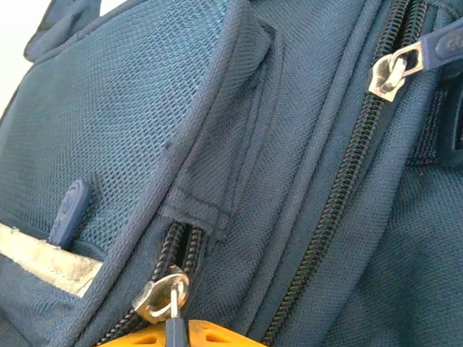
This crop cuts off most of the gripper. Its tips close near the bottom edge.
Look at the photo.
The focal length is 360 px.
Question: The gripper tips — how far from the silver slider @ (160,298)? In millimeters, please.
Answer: Approximately 20 mm

